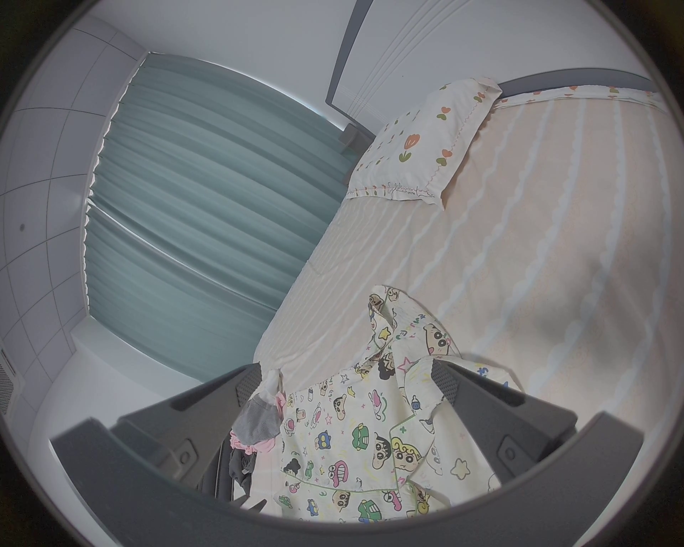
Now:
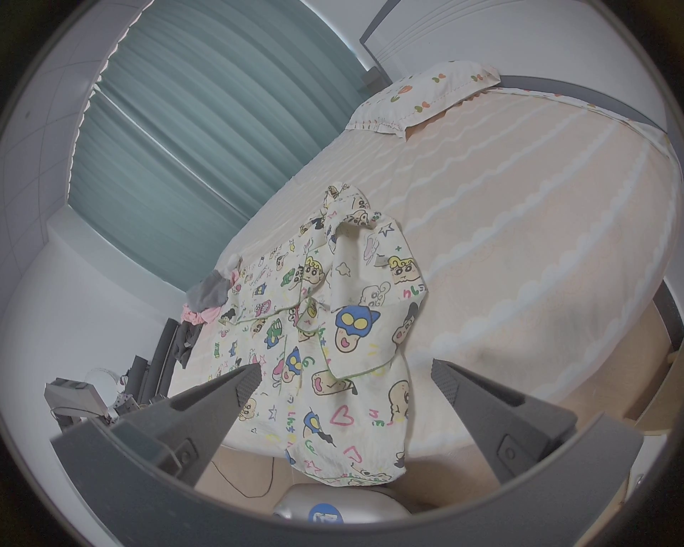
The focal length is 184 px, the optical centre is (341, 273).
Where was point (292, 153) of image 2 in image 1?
[299, 235]
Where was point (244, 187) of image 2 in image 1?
[262, 280]
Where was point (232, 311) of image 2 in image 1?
[295, 462]
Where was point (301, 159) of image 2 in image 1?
[311, 238]
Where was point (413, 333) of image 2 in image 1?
out of view
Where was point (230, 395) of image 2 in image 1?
on the gripper
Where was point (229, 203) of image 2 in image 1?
[251, 299]
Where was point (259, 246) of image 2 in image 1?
[299, 364]
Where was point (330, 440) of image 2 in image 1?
out of view
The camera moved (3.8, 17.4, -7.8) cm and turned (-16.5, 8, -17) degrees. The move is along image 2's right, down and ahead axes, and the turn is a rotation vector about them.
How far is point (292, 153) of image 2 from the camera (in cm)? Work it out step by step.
In image 1: (299, 235)
Lens distortion: too large to triangulate
Depth ≈ 134.1 cm
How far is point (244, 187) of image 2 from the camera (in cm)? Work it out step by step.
In image 1: (262, 280)
Lens distortion: too large to triangulate
Depth ≈ 145.1 cm
